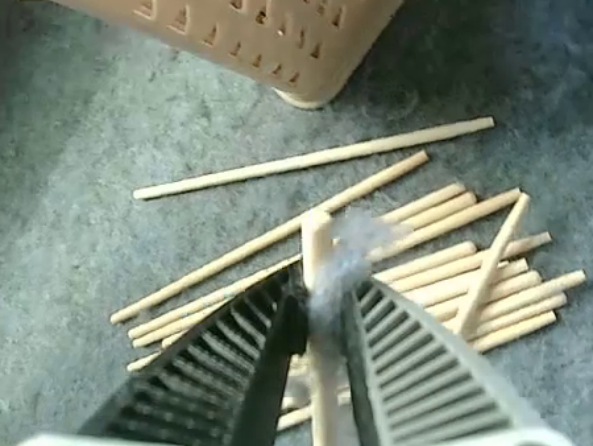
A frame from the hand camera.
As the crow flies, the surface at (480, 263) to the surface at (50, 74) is 10.8 in.
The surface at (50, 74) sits 14.3 in from the camera.
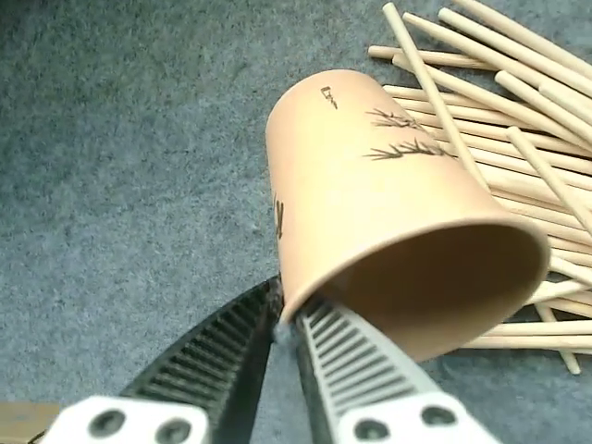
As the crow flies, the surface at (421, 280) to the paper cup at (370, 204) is 2.6 in.
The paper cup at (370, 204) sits 4.2 in from the camera.
